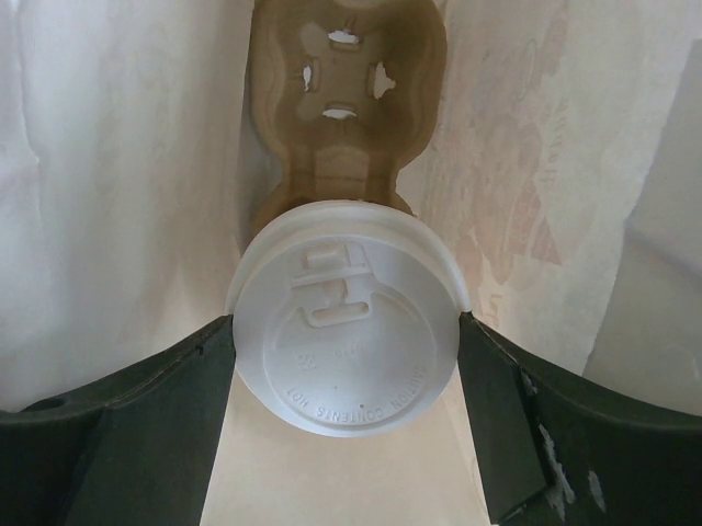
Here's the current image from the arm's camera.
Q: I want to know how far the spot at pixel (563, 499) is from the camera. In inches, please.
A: 2.9 inches
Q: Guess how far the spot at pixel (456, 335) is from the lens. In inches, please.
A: 5.7 inches
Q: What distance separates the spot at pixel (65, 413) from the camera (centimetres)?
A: 6.4 centimetres
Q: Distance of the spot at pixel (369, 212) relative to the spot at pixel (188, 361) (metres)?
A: 0.071 metres
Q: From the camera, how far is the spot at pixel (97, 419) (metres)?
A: 0.066 metres
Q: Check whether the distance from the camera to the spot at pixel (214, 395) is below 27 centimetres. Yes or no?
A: yes
